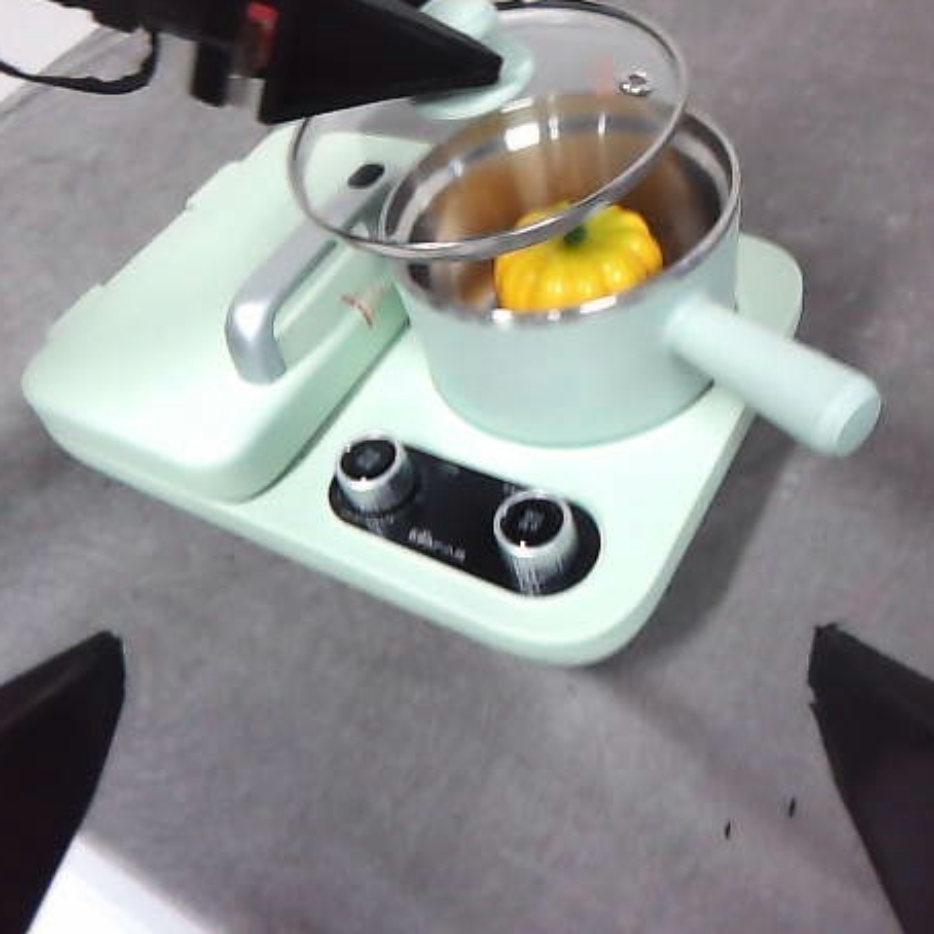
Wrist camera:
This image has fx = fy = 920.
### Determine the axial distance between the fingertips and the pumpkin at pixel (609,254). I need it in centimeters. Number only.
32.6

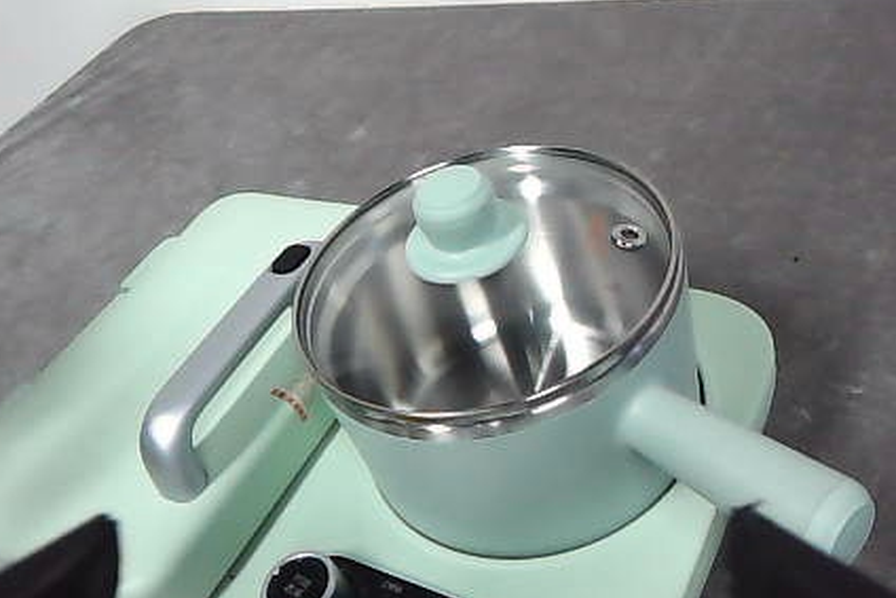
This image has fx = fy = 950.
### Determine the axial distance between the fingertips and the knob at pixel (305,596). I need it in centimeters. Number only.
20.8

